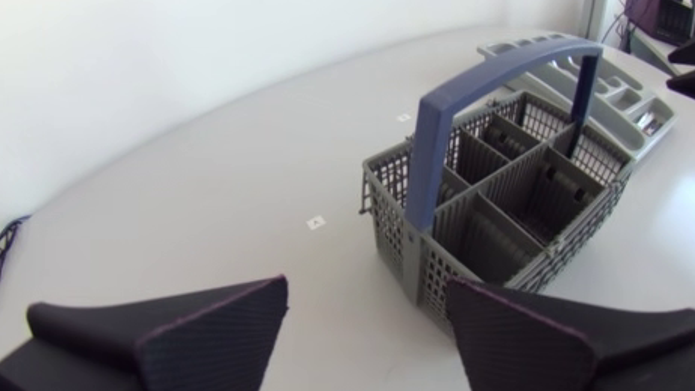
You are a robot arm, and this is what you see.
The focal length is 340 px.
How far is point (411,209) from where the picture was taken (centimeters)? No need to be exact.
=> ~21 centimeters
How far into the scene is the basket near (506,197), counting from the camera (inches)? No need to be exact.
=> ~11 inches
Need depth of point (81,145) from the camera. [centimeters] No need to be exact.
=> ~51 centimeters
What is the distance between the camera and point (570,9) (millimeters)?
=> ~1006 millimeters
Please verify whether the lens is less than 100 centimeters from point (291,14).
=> Yes
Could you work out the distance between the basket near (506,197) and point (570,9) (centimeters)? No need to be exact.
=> ~129 centimeters
